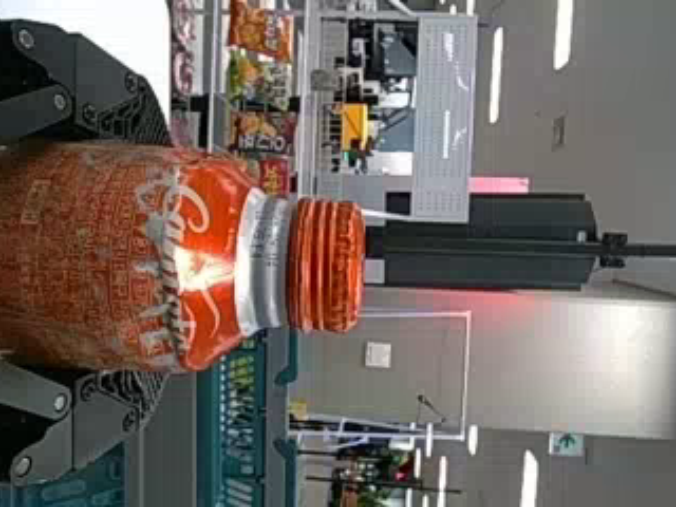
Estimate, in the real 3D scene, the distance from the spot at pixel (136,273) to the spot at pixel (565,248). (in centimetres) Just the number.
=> 157
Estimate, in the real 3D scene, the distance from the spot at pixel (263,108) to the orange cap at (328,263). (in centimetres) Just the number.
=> 150
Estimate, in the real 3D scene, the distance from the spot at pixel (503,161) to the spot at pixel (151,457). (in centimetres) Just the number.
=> 596
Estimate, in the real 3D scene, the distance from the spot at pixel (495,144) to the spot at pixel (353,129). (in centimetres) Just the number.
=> 232
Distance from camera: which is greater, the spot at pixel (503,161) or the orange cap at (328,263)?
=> spot at pixel (503,161)
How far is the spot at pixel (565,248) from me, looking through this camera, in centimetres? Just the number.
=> 148
